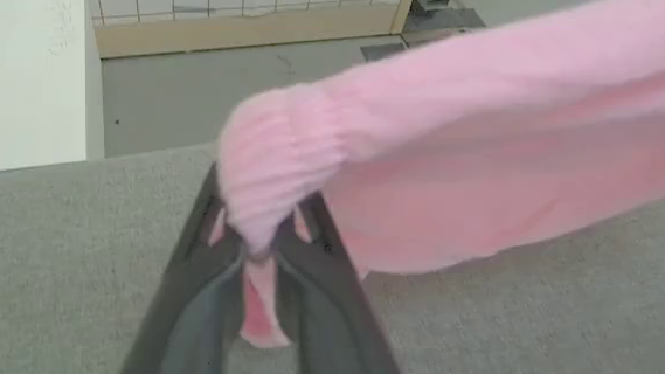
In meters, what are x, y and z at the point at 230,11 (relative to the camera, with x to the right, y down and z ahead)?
(-0.129, -0.226, 0.716)

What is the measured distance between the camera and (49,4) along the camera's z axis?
595 mm

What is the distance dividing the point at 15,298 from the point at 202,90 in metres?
0.513

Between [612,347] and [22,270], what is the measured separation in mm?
252

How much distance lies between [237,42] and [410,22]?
25.6 centimetres

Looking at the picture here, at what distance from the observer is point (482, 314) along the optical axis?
26.5 centimetres

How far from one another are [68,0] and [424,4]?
46.9 cm

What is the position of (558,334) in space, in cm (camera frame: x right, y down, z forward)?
(9.3, 6.1, 26.7)

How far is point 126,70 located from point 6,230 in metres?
0.508

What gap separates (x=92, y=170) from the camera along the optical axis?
0.910ft

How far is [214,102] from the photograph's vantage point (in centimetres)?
70.2

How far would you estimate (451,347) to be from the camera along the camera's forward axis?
25.3 centimetres

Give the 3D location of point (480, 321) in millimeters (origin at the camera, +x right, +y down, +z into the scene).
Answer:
(61, 56, 263)

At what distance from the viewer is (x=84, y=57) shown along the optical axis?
56.2 cm

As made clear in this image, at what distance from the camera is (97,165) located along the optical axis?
28.0 cm

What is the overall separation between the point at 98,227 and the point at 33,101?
33.9cm

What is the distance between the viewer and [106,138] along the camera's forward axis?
0.644 metres

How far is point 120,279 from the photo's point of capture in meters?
0.240
